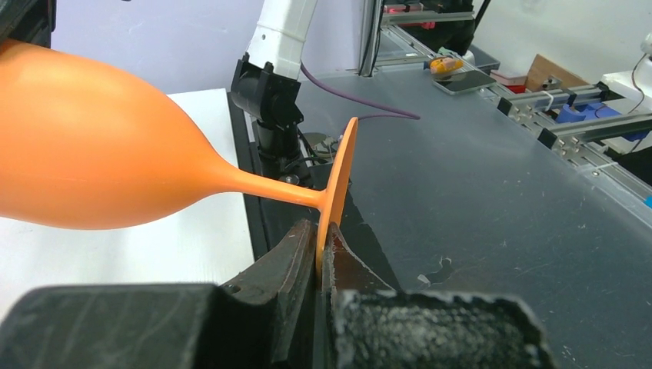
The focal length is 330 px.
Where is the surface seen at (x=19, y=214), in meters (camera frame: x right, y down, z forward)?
(-0.124, 0.010, 0.132)

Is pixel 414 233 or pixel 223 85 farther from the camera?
pixel 223 85

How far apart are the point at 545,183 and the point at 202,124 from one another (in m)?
0.59

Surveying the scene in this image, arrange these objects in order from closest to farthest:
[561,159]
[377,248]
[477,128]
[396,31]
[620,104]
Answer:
1. [377,248]
2. [561,159]
3. [477,128]
4. [620,104]
5. [396,31]

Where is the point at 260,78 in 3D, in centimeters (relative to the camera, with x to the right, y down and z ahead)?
(-8.9, -13.9, 42.1)

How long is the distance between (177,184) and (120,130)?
0.098ft

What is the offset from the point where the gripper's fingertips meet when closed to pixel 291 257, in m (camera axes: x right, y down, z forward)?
(-0.007, 0.004, -0.051)

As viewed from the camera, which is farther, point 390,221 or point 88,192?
point 390,221

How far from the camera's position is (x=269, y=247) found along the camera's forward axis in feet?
1.36

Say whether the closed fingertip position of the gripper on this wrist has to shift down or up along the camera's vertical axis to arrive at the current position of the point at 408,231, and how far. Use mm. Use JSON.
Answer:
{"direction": "down", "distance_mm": 40}

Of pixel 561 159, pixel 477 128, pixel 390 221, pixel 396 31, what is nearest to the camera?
pixel 390 221

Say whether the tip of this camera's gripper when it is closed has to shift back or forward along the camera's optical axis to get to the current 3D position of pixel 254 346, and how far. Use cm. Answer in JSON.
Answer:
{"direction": "back", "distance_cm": 9.9}

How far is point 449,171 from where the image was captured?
20.97 inches

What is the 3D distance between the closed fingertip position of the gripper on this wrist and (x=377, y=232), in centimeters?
29.6

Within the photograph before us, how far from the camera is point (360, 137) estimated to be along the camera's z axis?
0.60 metres

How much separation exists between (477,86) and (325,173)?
458mm

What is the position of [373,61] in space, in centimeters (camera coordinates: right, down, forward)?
(9.9, -29.1, 76.7)

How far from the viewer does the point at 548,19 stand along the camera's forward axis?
2.15 metres

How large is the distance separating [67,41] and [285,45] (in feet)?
1.63

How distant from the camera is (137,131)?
13.2 cm

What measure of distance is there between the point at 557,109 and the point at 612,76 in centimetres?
15.0

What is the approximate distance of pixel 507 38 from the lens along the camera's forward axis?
2.48 m

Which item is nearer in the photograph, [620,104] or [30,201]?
[30,201]

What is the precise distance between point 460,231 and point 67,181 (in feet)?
1.38

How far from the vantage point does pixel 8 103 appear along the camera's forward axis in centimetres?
12.0

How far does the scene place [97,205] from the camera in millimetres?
132

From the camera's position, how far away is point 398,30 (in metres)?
1.14
